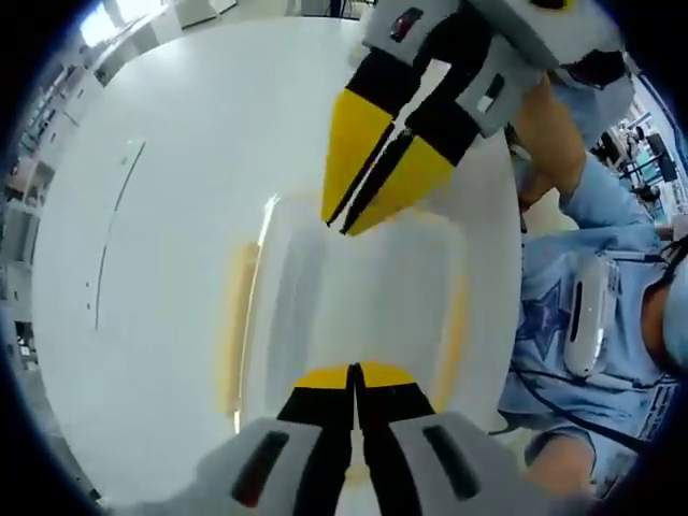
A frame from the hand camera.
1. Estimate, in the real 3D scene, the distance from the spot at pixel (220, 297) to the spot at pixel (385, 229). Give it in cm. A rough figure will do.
Approximately 17 centimetres.
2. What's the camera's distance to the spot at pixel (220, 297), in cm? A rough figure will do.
About 19 centimetres.
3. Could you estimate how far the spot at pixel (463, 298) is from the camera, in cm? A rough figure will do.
Approximately 22 centimetres.
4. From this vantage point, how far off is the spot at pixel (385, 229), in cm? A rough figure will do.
About 22 centimetres from the camera.
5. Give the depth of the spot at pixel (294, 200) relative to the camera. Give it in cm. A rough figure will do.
It's 21 centimetres away.
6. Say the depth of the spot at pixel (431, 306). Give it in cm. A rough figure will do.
It's about 21 centimetres away.
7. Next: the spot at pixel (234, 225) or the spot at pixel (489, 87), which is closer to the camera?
Looks like the spot at pixel (489, 87).
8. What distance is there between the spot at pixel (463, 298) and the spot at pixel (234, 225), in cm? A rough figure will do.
Estimated: 25 centimetres.
